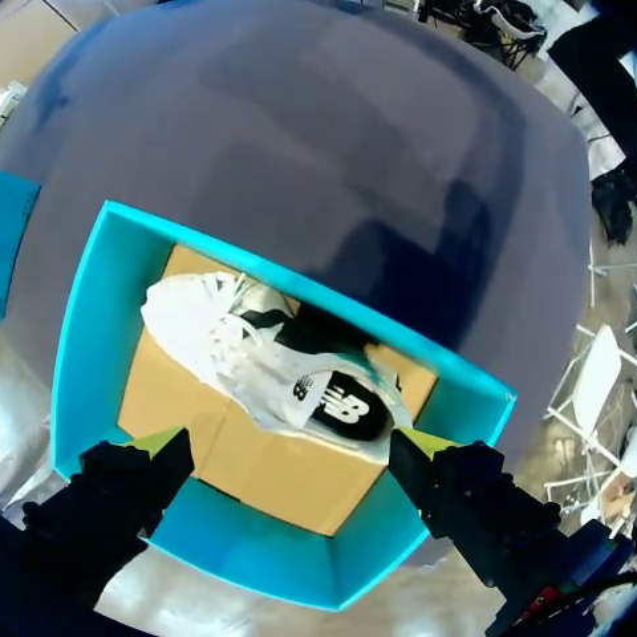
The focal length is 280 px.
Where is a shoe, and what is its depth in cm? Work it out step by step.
Position in the image: (224, 325)
Endpoints: (244, 408), (300, 328)
Apparent span = √((300 − 244)² + (408 − 328)²) = 98 px
Physical span ≈ 8.3 cm
Distance = focal length × physical span ÷ apparent span = 280 × 8.3 ÷ 98 = 23.7 cm
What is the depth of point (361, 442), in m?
0.228
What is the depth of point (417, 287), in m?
0.300
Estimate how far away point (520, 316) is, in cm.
28.8
